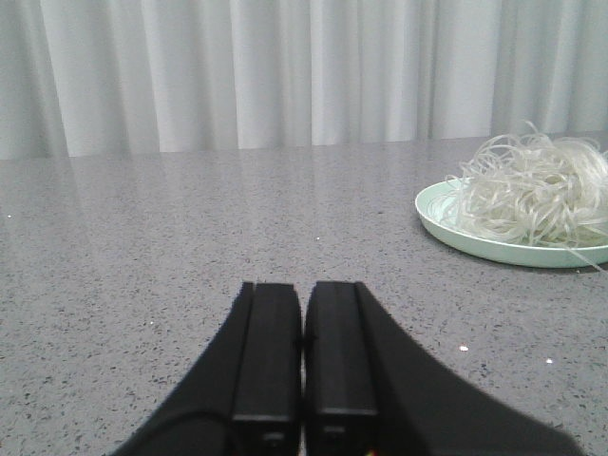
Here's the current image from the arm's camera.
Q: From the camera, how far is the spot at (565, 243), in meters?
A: Around 0.346 m
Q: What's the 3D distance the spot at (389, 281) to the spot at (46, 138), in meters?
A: Around 0.713 m
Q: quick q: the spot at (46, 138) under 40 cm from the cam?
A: No
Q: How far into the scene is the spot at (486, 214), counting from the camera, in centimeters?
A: Around 37.4 cm
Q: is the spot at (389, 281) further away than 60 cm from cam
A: No
